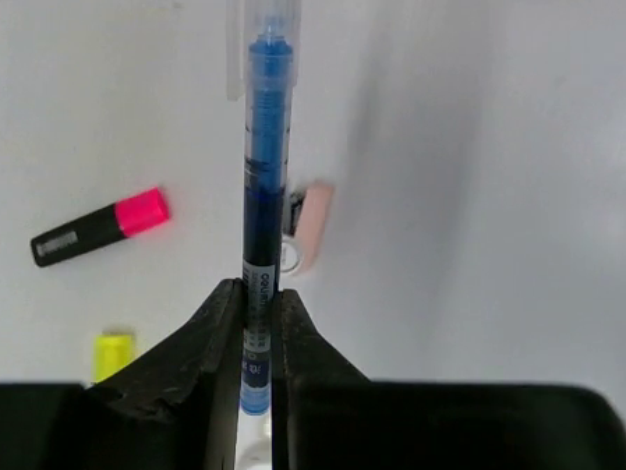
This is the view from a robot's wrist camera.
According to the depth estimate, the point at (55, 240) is 0.382 m from the camera.
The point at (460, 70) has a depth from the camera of 0.383 m.
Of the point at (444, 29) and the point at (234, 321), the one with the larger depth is the point at (444, 29).
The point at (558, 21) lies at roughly 0.381 m from the camera.
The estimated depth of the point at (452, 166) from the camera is 0.376 m.
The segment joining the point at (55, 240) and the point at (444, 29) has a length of 0.313 m.
